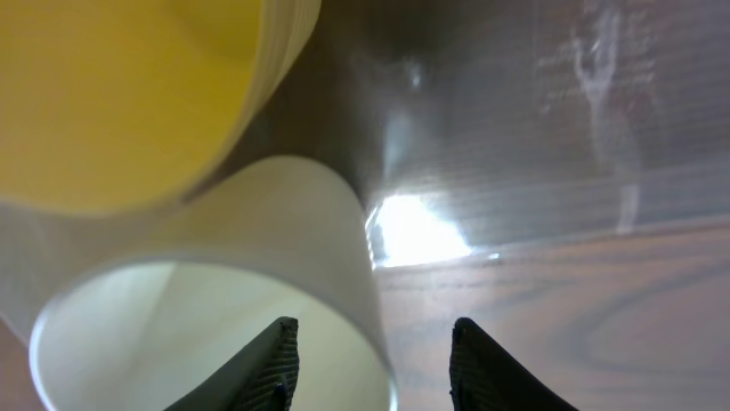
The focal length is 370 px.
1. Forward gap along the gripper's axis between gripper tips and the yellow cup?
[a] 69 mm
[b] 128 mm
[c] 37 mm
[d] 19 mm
[a]
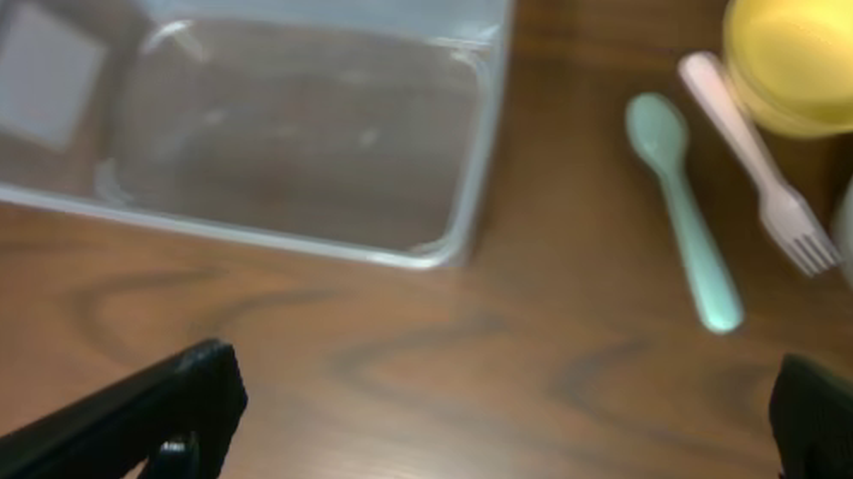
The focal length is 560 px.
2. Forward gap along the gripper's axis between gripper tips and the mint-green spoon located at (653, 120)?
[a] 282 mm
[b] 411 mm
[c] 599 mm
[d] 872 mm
[a]
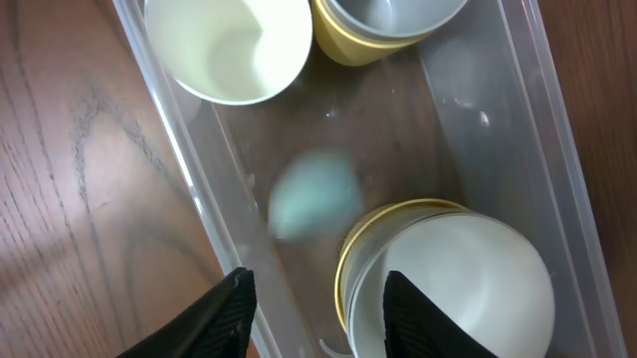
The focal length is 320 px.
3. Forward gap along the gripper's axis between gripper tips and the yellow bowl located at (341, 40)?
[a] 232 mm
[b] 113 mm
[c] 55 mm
[b]
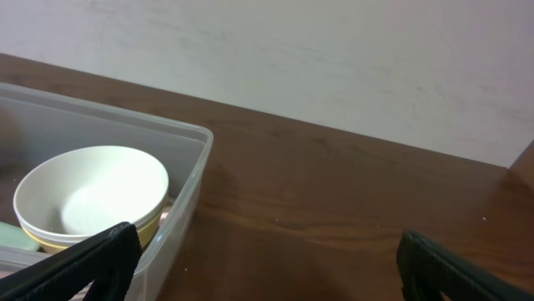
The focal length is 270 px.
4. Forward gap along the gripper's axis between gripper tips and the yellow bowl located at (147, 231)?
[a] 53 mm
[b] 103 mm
[b]
